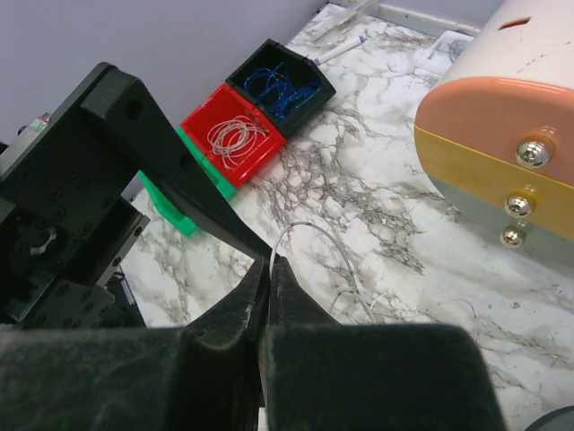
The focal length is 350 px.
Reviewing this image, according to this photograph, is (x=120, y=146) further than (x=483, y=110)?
No

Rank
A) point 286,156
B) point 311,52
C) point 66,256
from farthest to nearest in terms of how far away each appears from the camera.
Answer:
point 311,52 → point 286,156 → point 66,256

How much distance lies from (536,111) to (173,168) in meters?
0.226

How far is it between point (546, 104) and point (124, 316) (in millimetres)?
655

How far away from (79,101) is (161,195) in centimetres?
53.1

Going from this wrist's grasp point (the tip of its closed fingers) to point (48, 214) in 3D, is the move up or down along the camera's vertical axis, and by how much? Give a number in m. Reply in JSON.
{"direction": "up", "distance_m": 0.021}

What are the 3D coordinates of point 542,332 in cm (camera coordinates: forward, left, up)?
(36.5, -26.6, -12.0)

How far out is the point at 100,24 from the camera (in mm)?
606

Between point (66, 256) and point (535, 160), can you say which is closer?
point (66, 256)

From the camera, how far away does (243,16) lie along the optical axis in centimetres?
73.7

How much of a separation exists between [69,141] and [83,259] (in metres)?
0.077

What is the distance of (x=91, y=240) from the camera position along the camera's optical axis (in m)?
0.183

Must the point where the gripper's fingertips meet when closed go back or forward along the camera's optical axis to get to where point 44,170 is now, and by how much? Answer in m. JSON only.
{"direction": "back", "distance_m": 0.025}

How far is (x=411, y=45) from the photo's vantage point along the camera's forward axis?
61.5 cm

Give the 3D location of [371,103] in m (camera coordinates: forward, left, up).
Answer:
(0.597, -0.140, 0.194)

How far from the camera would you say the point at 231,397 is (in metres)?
0.057

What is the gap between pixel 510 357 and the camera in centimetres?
36.8

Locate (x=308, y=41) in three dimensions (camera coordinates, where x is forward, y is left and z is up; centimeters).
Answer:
(74.2, -4.1, 37.4)

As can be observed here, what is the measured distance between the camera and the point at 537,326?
1.211 ft

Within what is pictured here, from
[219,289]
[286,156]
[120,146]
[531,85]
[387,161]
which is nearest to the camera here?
[120,146]

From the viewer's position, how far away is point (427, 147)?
13.67 inches

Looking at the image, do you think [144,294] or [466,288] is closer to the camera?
[466,288]

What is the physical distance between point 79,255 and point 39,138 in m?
0.080

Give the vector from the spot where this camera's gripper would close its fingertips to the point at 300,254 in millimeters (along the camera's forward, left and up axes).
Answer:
(382, -23, -35)

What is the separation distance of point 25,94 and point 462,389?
2.554 ft

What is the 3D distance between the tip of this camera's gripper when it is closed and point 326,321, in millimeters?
71

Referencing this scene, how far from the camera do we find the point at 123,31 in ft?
2.070
